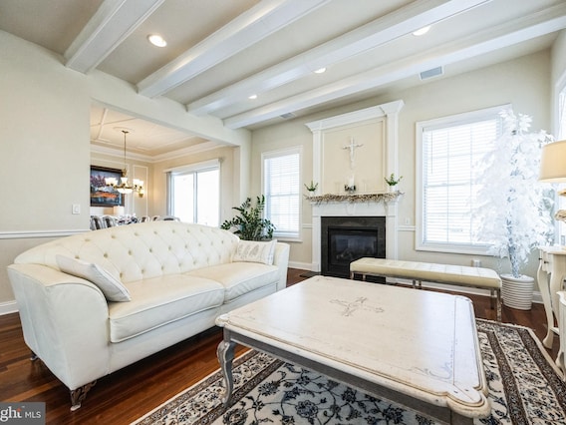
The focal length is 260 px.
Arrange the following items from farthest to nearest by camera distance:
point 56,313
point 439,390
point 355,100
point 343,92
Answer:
point 355,100, point 343,92, point 56,313, point 439,390

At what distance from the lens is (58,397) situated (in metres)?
1.52

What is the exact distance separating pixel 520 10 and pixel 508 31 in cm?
18

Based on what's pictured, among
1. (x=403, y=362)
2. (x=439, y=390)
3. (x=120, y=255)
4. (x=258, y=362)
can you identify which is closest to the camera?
(x=439, y=390)

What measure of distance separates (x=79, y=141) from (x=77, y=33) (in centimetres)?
120

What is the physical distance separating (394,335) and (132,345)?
1.57 m

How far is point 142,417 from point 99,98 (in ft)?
12.4

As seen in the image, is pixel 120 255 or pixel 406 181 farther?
pixel 406 181

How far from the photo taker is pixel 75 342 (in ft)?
4.68

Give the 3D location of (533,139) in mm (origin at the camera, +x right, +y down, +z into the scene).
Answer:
(2758, -804, 2674)

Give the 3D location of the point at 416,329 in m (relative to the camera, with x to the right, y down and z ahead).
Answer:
(0.69, 0.60, 1.28)

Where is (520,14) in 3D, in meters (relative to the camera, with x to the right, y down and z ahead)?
(2.26, -1.88, 2.32)

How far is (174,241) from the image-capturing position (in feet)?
9.04

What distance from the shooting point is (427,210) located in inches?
148

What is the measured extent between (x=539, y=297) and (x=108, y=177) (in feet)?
29.5

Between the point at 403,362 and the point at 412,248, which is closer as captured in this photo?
the point at 403,362

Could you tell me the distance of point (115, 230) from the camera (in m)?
2.45

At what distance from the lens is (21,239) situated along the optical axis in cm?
298

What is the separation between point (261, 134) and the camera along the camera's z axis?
5.71m

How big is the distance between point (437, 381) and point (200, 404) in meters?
1.22

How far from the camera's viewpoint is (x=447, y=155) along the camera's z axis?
3.58 meters

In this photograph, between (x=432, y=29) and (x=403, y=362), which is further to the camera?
(x=432, y=29)

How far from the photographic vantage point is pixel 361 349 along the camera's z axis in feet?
3.64
